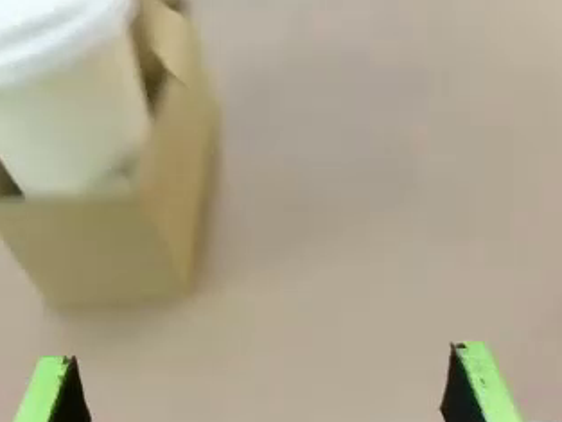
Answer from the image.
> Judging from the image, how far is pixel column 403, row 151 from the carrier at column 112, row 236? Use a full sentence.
Going straight from pixel column 403, row 151 to the carrier at column 112, row 236 covers 18.7cm.
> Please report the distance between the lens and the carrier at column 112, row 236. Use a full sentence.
Seen from the camera, the carrier at column 112, row 236 lies at a depth of 31.2cm.
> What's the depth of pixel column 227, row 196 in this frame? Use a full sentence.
The range from the camera to pixel column 227, row 196 is 40.0cm.
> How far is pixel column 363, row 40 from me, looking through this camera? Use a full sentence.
The range from the camera to pixel column 363, row 40 is 49.4cm.
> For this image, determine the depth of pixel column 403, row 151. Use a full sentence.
From the viewpoint of this photo, pixel column 403, row 151 is 40.0cm away.
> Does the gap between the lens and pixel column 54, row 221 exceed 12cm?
Yes.
